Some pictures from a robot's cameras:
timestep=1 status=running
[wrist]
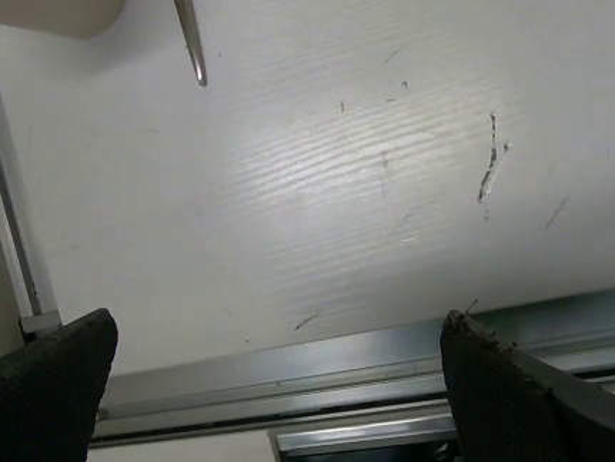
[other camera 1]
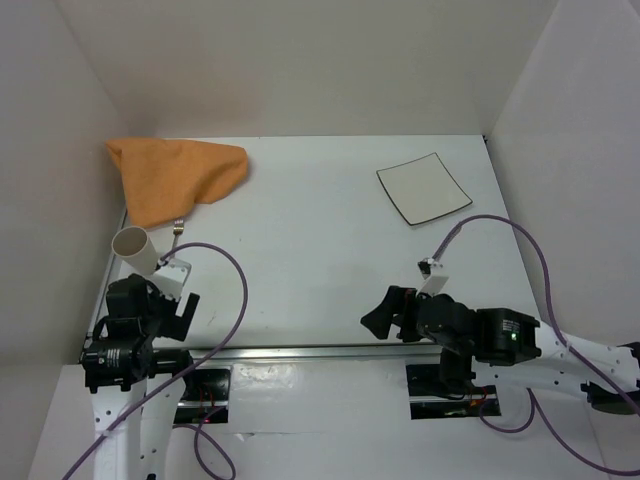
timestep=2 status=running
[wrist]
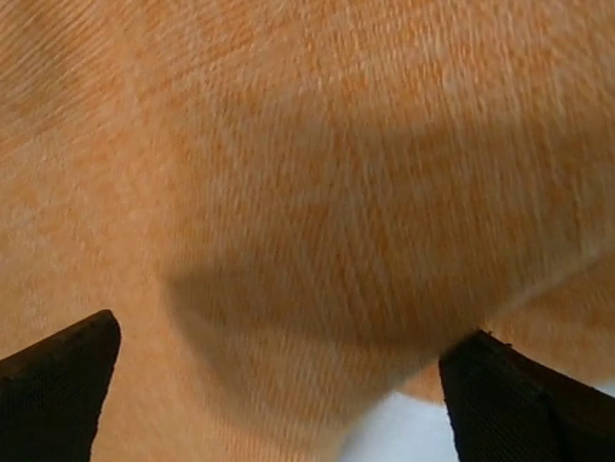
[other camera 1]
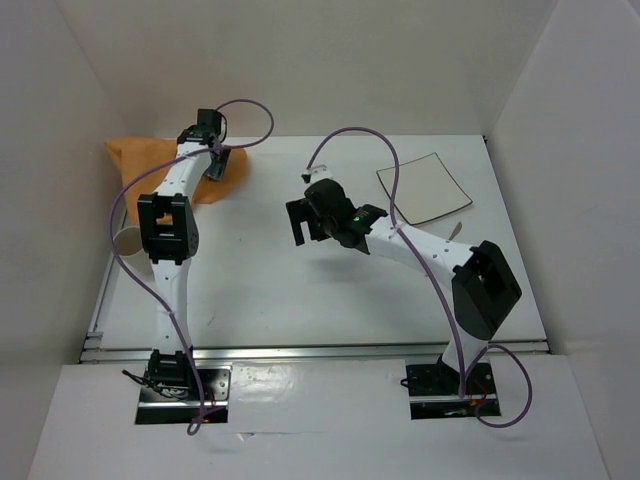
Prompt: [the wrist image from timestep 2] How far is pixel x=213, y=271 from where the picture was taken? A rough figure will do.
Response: The camera sees pixel x=213, y=271 at a depth of 5 inches.

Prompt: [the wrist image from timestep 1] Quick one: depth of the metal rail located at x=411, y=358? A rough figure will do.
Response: The metal rail located at x=411, y=358 has a depth from the camera of 11 inches.

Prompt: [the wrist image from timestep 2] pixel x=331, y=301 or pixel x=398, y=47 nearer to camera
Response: Between pixel x=331, y=301 and pixel x=398, y=47, the lens is nearest to pixel x=398, y=47.

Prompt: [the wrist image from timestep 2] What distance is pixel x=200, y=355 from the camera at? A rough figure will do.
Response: The distance between the lens and pixel x=200, y=355 is 6 inches.

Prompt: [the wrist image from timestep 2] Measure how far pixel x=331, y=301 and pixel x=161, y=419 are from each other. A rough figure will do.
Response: Between pixel x=331, y=301 and pixel x=161, y=419, the distance is 4 inches.

